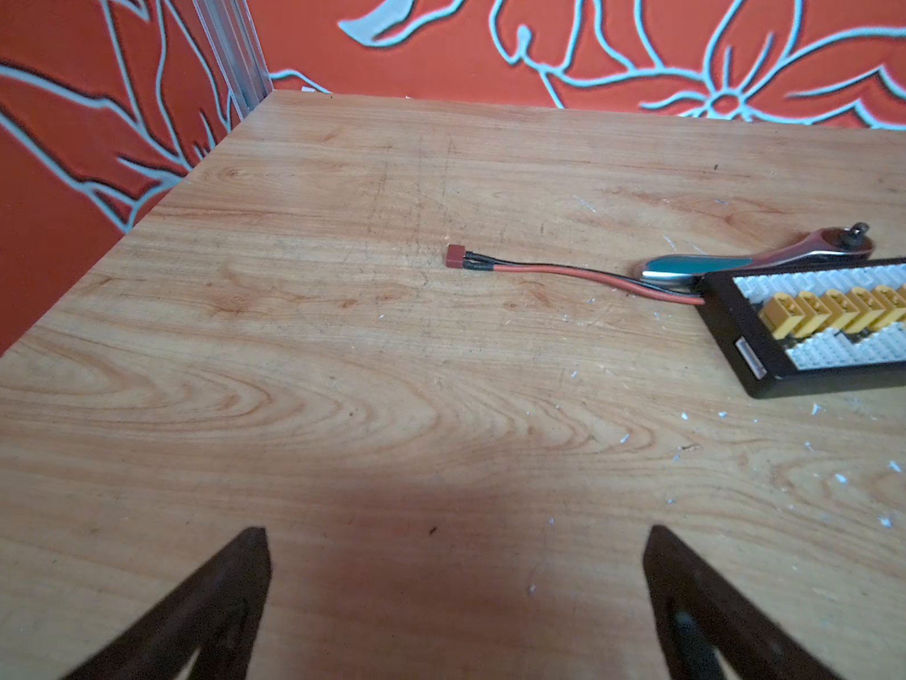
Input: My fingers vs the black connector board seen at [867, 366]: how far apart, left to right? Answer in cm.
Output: 19 cm to the right
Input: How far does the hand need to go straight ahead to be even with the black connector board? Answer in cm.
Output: 9 cm
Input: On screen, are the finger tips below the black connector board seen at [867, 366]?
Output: yes
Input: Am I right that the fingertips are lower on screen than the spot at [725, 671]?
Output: no
